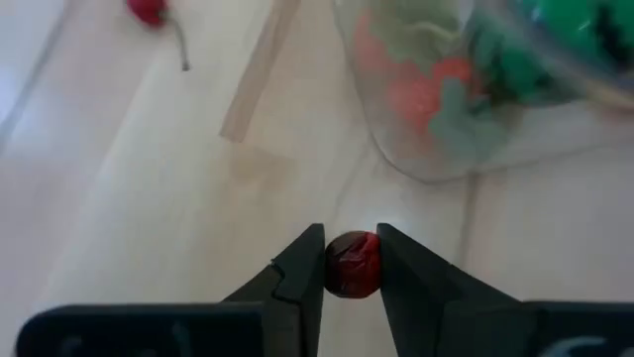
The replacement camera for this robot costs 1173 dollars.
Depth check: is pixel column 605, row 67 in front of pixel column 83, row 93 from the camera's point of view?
yes

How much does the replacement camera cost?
The replacement camera costs 1173 dollars.

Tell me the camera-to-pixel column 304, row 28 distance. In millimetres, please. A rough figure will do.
approximately 162 millimeters

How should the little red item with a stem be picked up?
Gently, with a light grip

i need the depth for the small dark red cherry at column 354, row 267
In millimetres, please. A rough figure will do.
approximately 90 millimeters

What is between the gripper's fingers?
A small, round, dark red object

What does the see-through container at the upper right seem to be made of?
It seems to be made of clear plastic.

